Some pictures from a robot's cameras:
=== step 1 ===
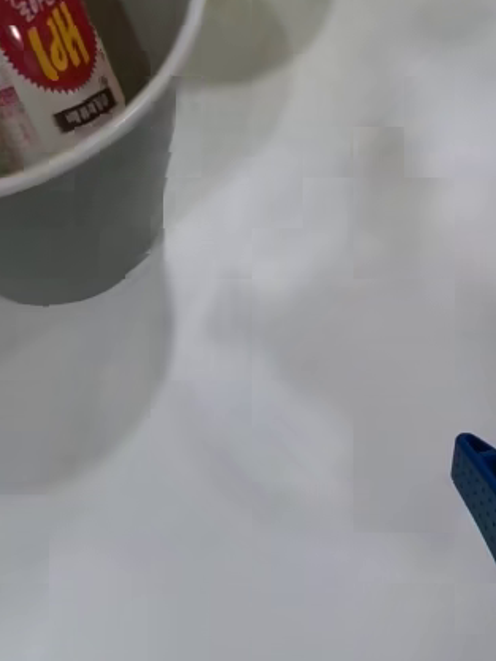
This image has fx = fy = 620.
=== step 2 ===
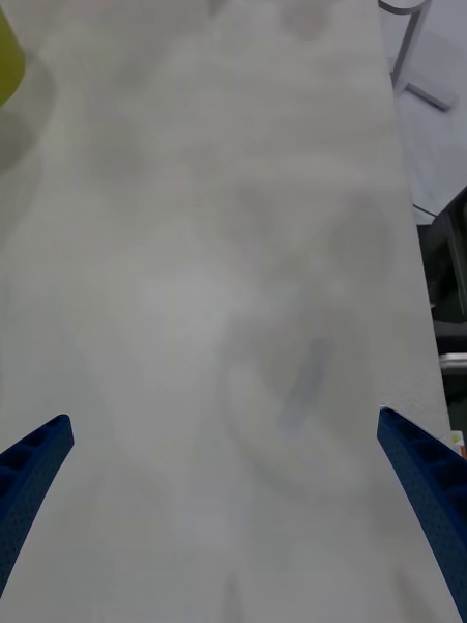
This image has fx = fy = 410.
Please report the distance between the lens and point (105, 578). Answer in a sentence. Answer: The depth is 11.8 inches.
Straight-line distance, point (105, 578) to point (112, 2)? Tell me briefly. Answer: approx 24.9 inches
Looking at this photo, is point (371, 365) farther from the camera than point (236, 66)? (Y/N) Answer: N
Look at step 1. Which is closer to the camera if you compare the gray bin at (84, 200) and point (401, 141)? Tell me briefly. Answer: The gray bin at (84, 200), I think.
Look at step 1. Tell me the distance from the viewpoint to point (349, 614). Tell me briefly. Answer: About 15.8 inches from the camera.
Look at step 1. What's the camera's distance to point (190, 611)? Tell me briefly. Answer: Roughly 15.4 inches from the viewpoint.
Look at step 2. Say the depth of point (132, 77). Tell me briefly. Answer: Close to 18.3 inches.
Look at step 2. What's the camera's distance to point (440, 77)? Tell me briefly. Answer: Looks like 59.1 inches.
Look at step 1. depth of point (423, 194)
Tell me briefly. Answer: Roughly 18.4 inches from the viewpoint.
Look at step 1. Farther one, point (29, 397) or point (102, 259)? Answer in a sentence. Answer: Point (29, 397) is further away.
